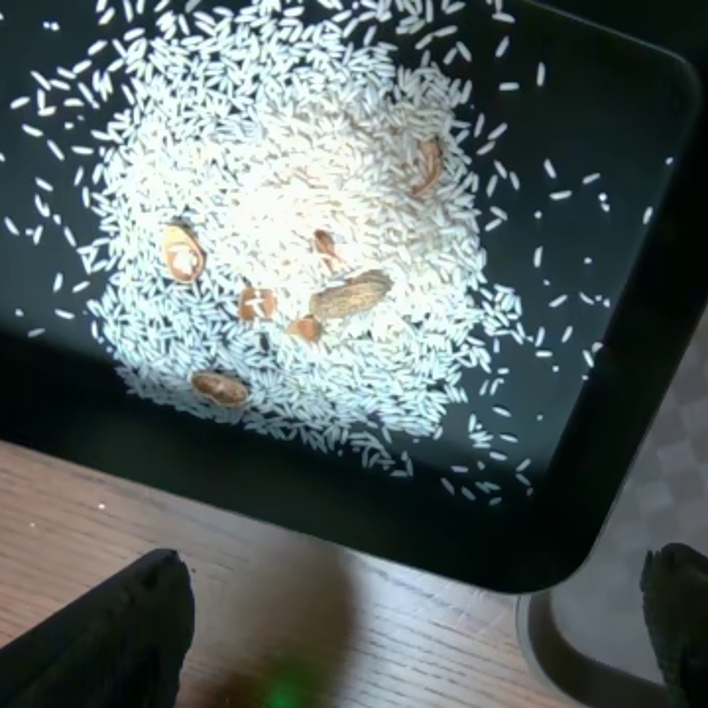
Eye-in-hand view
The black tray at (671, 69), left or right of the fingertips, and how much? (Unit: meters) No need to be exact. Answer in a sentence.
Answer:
To line the gripper up with the black tray at (671, 69), it needs to move 0.08 m right.
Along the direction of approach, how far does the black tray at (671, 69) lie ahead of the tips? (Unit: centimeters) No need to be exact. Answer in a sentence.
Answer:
Counting only the direction the gripper points, the black tray at (671, 69) is ahead of the jaw tips by 15 cm.
